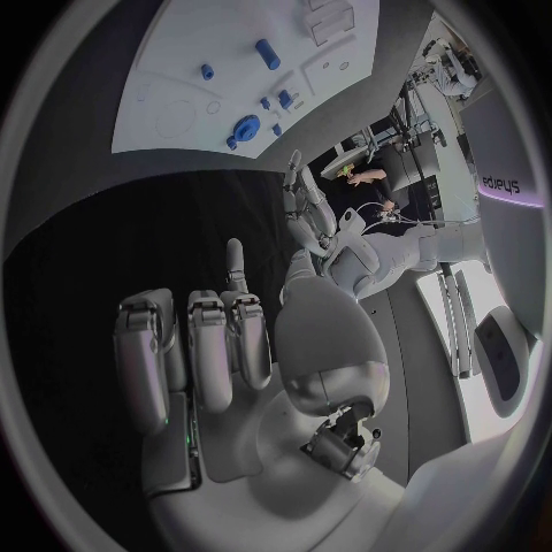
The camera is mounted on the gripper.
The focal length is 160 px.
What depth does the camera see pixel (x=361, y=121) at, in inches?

~18.7 in.

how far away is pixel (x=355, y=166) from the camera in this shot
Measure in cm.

~182.5 cm.

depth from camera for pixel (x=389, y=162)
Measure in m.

~1.220 m.

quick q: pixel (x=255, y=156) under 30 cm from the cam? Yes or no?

No.

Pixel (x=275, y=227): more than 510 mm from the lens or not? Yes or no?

Yes.

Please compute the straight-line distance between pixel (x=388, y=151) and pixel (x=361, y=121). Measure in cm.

~119.3 cm.

